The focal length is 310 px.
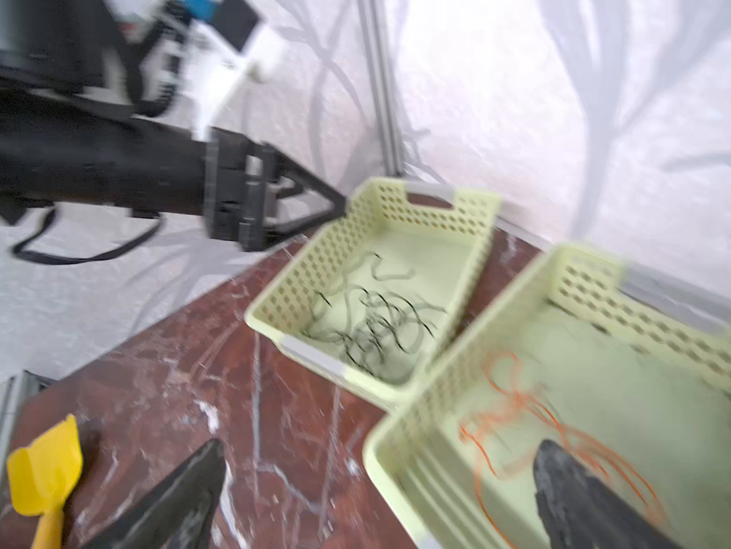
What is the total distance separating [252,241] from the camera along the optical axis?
0.207m

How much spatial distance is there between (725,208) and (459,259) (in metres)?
0.269

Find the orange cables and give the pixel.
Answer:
(517, 408)

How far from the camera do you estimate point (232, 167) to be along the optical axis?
0.201 m

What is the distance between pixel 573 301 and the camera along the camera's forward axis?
34.7 centimetres

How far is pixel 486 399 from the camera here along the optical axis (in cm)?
31.2

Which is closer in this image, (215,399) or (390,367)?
(390,367)

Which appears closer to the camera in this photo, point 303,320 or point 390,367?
point 390,367

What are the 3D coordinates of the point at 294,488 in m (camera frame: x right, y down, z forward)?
(-0.069, 0.195, 0.303)

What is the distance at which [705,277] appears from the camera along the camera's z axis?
1.059 feet

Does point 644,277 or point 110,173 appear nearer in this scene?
point 110,173

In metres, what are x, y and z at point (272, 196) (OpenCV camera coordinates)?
(-0.061, -0.048, 0.205)

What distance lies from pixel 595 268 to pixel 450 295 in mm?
164

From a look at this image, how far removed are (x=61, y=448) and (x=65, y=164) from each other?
364 millimetres

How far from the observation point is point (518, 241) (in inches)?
17.80

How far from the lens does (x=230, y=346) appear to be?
0.443m

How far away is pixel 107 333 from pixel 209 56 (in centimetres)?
52.3

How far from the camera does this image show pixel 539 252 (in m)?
0.431
